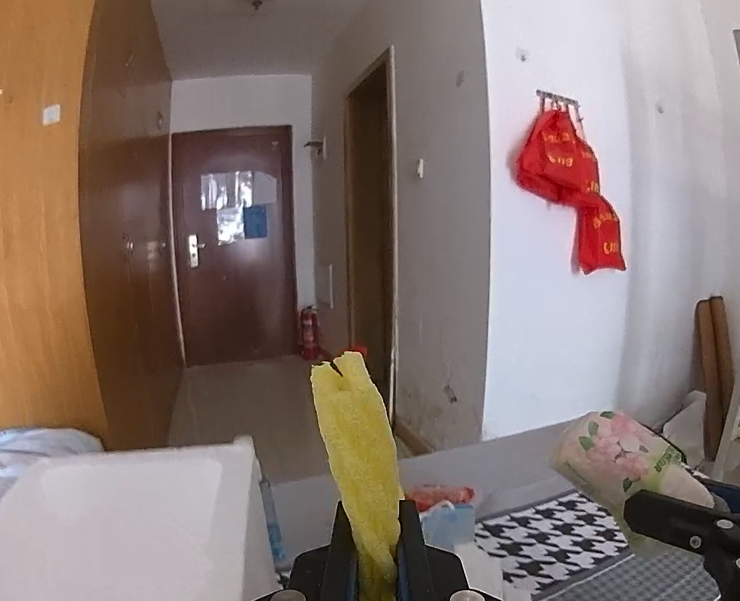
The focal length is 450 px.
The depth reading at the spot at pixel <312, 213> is 12 ft.
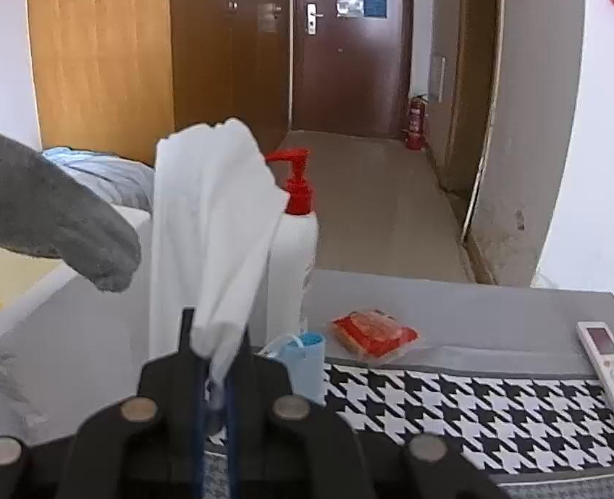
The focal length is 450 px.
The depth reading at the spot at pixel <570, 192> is 4 ft.
